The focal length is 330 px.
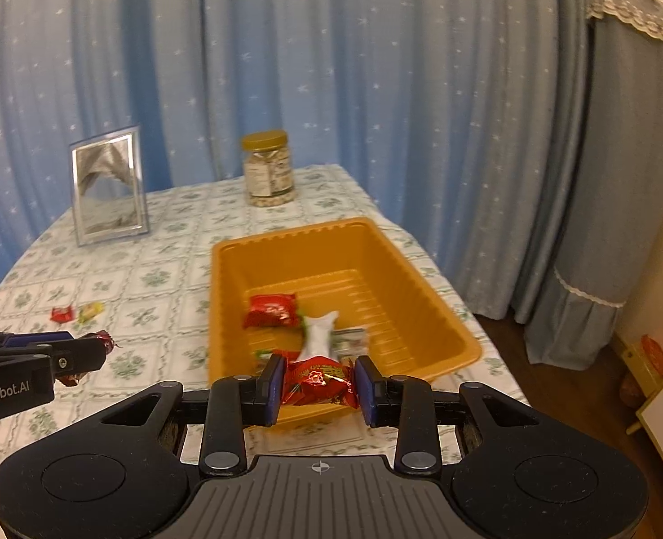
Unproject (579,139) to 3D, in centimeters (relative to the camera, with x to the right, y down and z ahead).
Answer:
(89.1, -47.3, 89.8)

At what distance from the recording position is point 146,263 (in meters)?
0.500

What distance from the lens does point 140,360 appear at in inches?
13.10

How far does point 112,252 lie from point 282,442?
1.616 ft

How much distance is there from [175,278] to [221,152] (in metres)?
0.492

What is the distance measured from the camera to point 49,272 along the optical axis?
48.9 centimetres

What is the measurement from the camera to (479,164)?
1081 millimetres

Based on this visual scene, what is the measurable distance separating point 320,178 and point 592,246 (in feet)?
3.083

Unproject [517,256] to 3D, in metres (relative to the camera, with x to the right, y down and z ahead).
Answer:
(0.758, -0.057, 1.225)

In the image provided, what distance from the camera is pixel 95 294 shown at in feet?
1.426

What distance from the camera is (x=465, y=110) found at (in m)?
0.922

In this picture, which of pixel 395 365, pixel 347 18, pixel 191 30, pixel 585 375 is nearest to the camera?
pixel 395 365

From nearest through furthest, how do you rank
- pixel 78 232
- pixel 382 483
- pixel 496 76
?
pixel 382 483, pixel 78 232, pixel 496 76

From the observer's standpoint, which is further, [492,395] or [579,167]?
[579,167]

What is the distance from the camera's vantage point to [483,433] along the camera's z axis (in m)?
0.062

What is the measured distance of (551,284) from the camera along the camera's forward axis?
3.696 ft

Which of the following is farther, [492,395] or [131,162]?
[131,162]

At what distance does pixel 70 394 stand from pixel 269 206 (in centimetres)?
49.1

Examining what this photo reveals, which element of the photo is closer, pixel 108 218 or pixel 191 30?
pixel 108 218

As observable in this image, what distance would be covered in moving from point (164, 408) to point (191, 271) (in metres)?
0.440

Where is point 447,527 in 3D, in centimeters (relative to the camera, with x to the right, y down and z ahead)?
(1.8, 3.9, 3.8)

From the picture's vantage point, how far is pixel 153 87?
730mm

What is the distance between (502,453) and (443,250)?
1188 millimetres
